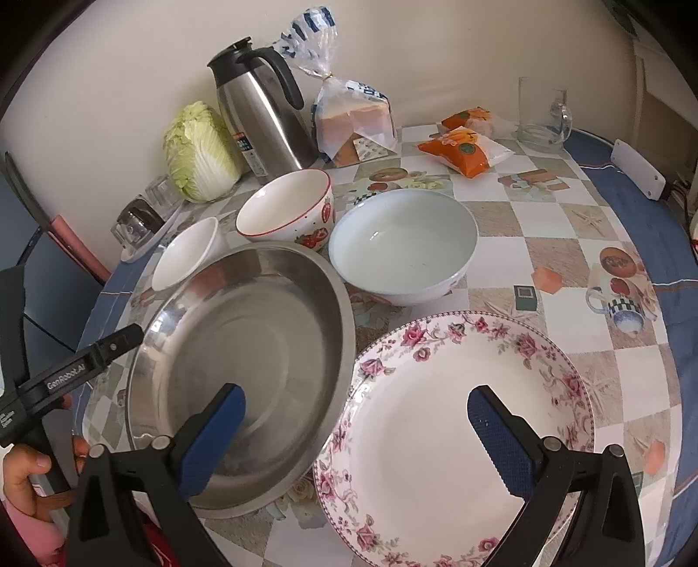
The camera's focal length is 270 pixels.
The spot at column 380, row 315 — depth?
Answer: 22.6 cm.
Guess how far the spot at column 242, row 241 is from the lens.
Answer: 35.3 cm.
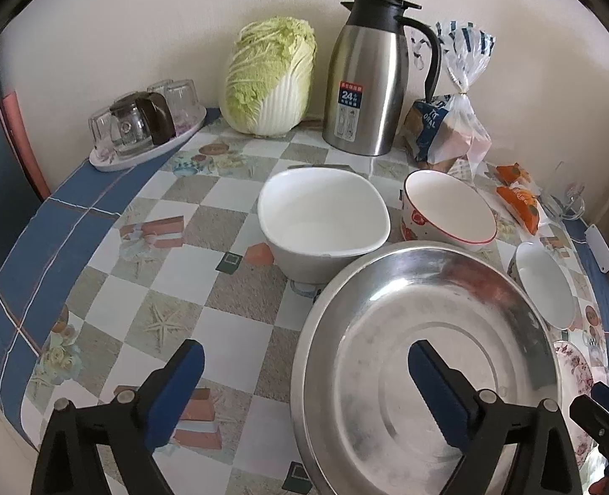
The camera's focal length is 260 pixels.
The spot at column 396, row 322 — depth?
Answer: 18.5 cm.
Guess how far the spot at column 349, row 253 is from the lens.
Answer: 18.6 cm.
